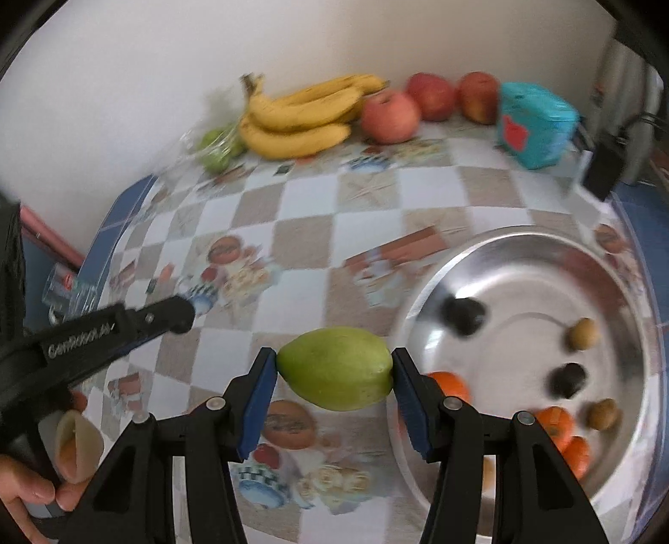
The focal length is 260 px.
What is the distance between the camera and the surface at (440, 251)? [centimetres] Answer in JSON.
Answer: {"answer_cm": 21.0}
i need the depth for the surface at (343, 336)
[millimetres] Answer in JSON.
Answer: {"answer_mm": 108}
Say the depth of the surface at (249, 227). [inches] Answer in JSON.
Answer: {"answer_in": 11.4}
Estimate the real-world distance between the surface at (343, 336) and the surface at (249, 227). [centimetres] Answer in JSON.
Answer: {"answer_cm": 22.2}
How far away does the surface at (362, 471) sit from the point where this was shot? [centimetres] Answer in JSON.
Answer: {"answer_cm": 14.5}
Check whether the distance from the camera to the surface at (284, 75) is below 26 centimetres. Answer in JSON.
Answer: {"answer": false}
